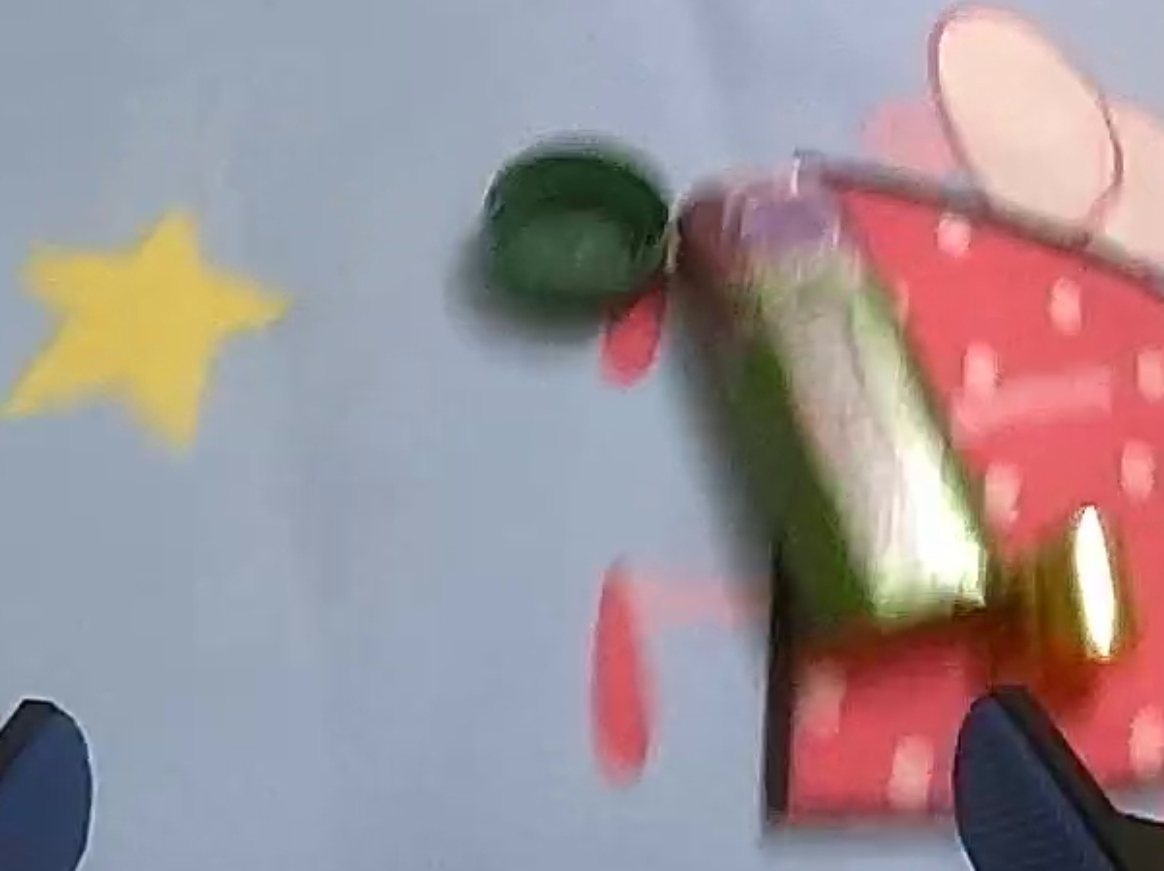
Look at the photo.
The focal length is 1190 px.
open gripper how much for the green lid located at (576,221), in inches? 1.3 in
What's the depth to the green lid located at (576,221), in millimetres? 202 mm
